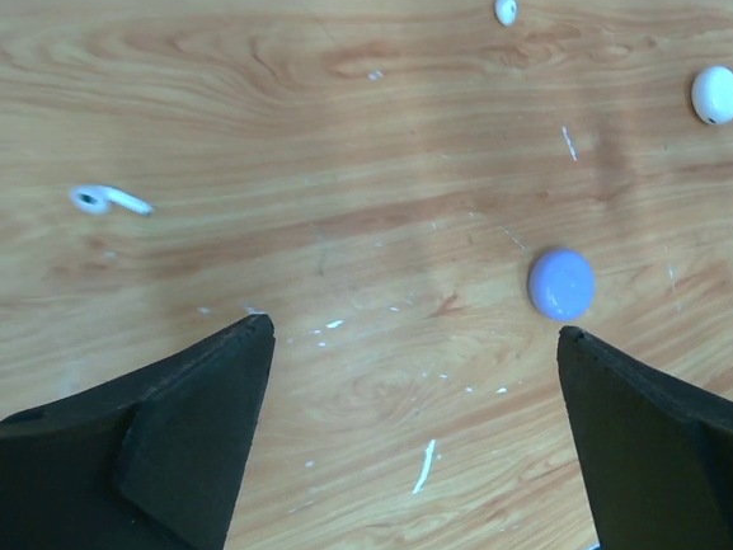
**Say whether the arm needs to shift left or right to align with the white earbud @ (92, 197). Return JSON.**
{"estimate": "left"}

**distance left right from fingers to the round pale purple case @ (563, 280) (millimeters)? Return JSON. Use signs: + is right.**
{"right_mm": 98}

**What depth would a depth sensor at the camera report for the white earbud @ (92, 197) (millimeters)? Return JSON.**
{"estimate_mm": 231}

